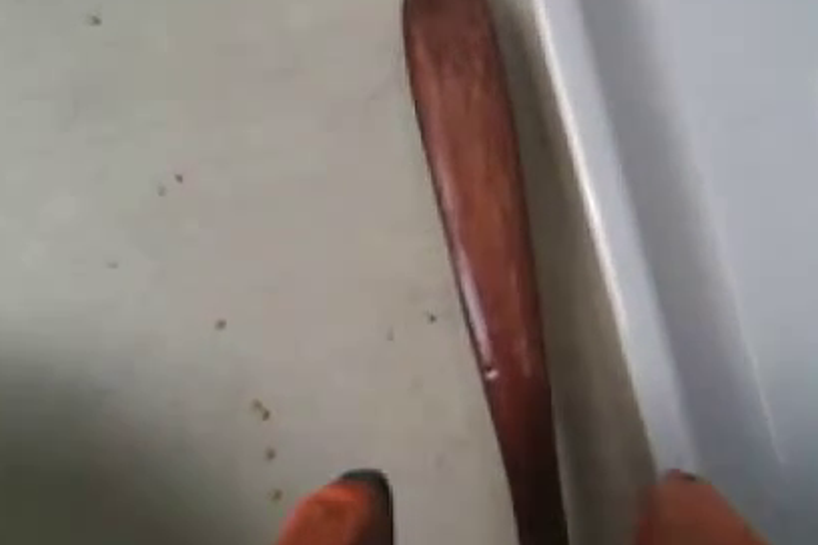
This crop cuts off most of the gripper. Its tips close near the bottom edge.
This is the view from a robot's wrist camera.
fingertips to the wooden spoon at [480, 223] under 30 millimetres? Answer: no
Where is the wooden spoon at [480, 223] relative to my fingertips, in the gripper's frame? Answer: left 7 millimetres, up 28 millimetres, forward 39 millimetres
